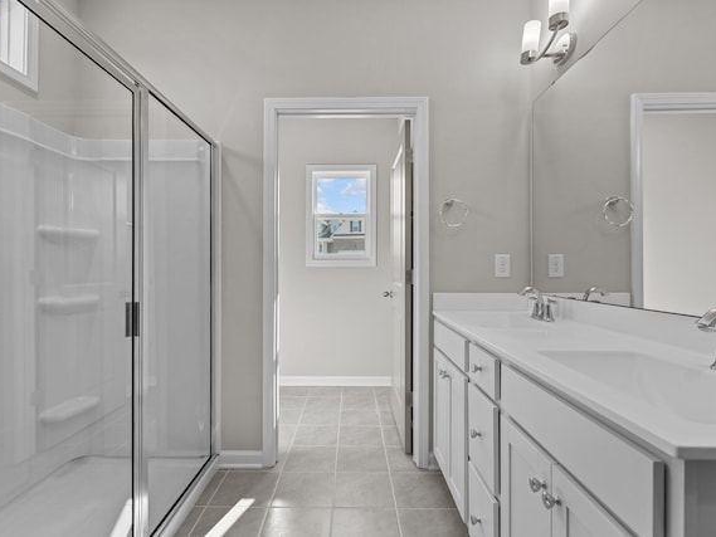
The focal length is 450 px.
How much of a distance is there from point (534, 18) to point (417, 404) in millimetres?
2166

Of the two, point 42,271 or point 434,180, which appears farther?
point 434,180

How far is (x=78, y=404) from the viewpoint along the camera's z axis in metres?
1.31

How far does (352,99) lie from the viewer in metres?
2.43

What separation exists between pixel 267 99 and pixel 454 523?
224 centimetres

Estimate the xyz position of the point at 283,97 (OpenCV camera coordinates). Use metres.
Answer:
(-0.41, -0.93, 2.45)

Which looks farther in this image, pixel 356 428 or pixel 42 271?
pixel 356 428

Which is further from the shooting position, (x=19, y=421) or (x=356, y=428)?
(x=356, y=428)

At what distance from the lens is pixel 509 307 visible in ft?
8.03

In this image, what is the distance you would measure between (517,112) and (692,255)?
4.62 feet

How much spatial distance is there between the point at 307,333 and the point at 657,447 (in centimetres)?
365

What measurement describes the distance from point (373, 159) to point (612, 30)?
8.27 ft

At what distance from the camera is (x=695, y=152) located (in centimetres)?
132

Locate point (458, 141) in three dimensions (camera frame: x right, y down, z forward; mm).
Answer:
(543, -688, 2467)

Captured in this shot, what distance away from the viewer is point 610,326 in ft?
5.64

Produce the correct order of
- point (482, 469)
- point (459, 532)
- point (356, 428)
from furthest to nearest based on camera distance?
point (356, 428)
point (459, 532)
point (482, 469)

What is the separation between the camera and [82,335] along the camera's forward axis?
1.33 m

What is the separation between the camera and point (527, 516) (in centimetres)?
117

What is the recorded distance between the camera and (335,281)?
418 centimetres

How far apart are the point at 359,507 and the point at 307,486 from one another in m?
0.32

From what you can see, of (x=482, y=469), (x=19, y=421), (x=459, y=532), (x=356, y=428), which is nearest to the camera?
(x=19, y=421)

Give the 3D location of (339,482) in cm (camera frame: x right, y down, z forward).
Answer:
(-10, 108, 228)

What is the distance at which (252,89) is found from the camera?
246 cm
